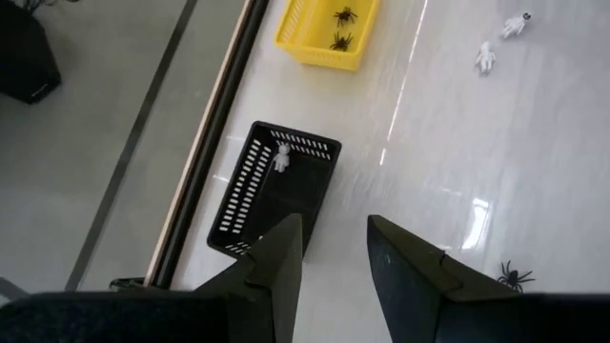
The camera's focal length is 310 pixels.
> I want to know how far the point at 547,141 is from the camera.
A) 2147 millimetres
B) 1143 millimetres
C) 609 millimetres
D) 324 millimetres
D) 324 millimetres
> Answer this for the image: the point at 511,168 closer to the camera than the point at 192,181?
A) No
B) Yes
B) Yes
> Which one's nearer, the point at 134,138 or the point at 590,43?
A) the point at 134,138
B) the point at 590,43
B) the point at 590,43
